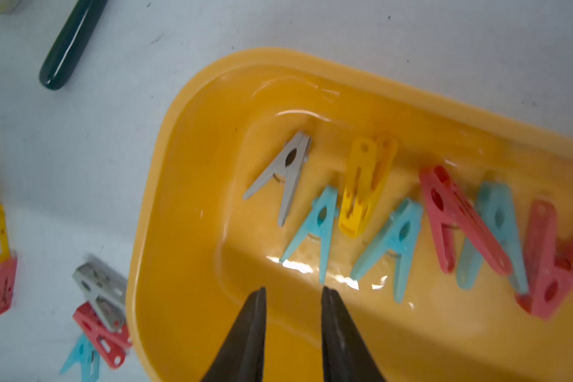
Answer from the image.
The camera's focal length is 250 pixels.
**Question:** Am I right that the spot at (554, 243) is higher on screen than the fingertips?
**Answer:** yes

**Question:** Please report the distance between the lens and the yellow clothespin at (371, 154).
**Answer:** 13.3 centimeters

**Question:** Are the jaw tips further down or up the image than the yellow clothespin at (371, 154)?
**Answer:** down

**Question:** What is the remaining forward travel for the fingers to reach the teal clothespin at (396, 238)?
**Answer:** 4.7 centimeters

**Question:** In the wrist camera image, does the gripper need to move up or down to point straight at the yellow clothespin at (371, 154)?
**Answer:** up

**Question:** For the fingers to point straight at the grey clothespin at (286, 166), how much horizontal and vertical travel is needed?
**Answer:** left: 0.7 centimeters and up: 1.6 centimeters

